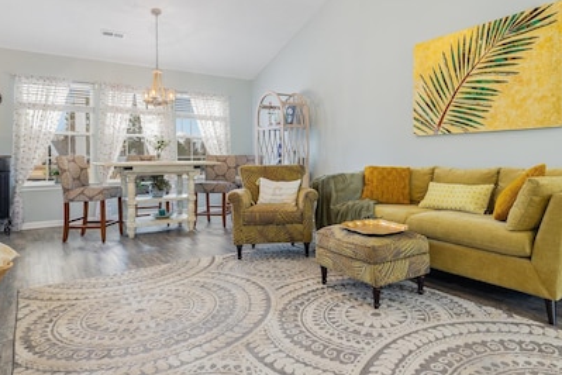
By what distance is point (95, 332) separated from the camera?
7.87ft

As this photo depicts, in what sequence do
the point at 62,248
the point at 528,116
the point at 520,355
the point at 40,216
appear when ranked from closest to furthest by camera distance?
1. the point at 520,355
2. the point at 528,116
3. the point at 62,248
4. the point at 40,216

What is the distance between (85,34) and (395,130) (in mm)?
4328

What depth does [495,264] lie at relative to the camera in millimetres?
2478

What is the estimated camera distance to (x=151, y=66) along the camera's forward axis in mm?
6533

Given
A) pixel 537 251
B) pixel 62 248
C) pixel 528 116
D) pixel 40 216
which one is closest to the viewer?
pixel 537 251

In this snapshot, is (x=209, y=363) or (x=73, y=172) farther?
(x=73, y=172)

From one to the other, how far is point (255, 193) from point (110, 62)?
373cm

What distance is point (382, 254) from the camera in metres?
2.47

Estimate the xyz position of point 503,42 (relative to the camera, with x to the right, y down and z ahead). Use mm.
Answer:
(1962, -1271, 3171)

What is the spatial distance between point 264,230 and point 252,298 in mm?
1046

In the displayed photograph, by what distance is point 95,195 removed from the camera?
4779mm

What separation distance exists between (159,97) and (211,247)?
6.43 ft

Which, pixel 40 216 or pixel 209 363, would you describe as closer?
pixel 209 363

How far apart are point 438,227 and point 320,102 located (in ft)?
10.7

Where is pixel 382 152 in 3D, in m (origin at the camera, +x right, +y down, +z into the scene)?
(1.24, -0.42, 4.61)

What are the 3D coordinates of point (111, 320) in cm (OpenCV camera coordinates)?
(-98, 78, 254)

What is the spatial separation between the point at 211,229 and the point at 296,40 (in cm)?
314

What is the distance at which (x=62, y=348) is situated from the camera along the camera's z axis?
2.23 m

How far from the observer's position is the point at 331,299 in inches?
106

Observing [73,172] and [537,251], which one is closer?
[537,251]

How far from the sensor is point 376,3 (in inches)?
178

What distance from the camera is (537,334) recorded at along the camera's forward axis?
206 centimetres
